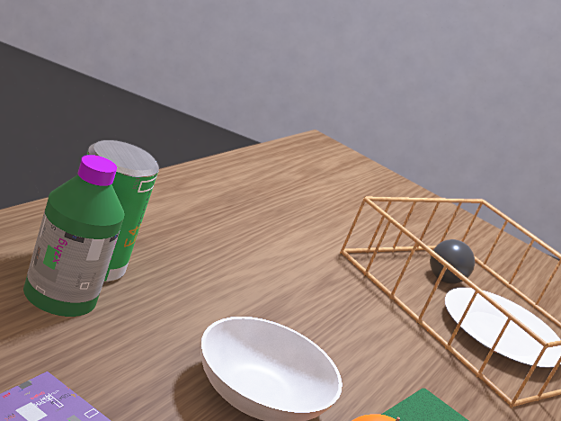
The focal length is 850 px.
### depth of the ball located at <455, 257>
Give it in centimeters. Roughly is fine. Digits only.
105

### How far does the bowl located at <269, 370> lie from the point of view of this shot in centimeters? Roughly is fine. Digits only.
77

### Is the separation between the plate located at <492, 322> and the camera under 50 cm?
no

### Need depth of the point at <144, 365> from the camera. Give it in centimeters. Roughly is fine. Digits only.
71

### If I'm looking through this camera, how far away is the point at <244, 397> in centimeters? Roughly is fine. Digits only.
66

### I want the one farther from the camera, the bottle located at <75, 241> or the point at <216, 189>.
point at <216, 189>

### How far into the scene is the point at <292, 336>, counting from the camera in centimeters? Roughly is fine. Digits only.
78

